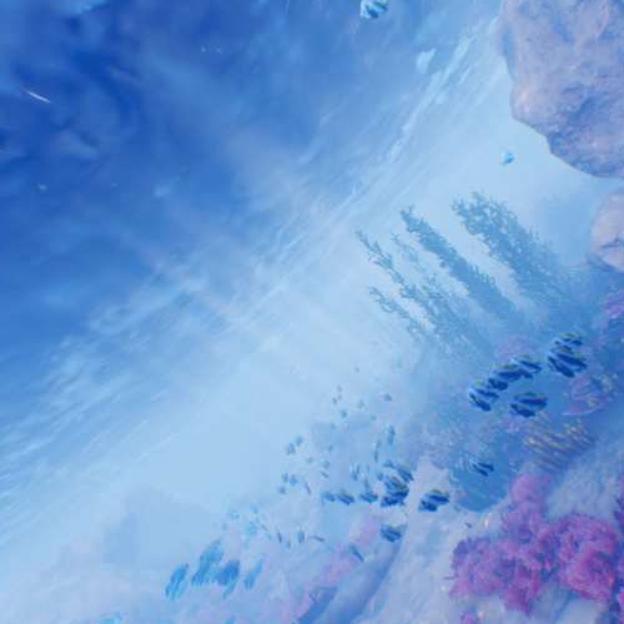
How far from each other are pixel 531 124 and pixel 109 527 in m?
32.6

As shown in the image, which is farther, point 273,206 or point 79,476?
point 79,476

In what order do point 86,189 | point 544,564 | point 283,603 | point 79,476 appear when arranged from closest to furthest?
point 544,564 < point 86,189 < point 283,603 < point 79,476

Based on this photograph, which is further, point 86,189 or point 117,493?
point 117,493

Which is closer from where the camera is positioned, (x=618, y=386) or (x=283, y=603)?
(x=618, y=386)

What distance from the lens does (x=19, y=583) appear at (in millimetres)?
29053

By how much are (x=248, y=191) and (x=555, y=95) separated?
10.8 meters

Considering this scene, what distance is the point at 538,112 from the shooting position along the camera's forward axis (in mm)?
11164

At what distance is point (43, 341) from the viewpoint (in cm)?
1365

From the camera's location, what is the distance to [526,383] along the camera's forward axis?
11.8m

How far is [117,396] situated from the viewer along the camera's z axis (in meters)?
23.9

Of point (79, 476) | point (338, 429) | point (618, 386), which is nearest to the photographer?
point (618, 386)

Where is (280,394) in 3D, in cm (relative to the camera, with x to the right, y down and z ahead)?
(-555, 1466, 7284)

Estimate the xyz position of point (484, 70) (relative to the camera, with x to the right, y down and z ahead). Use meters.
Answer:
(12.45, -17.41, 27.33)

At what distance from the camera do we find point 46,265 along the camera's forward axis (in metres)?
10.9

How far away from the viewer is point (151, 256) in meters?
14.4

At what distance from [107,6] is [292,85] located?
6568 mm

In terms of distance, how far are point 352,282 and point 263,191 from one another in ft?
182

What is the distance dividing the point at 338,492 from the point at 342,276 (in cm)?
4699

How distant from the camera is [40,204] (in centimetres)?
915

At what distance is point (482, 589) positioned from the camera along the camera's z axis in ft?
27.6

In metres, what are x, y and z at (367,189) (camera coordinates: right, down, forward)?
(4.14, -9.15, 28.91)

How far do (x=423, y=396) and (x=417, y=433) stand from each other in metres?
3.63
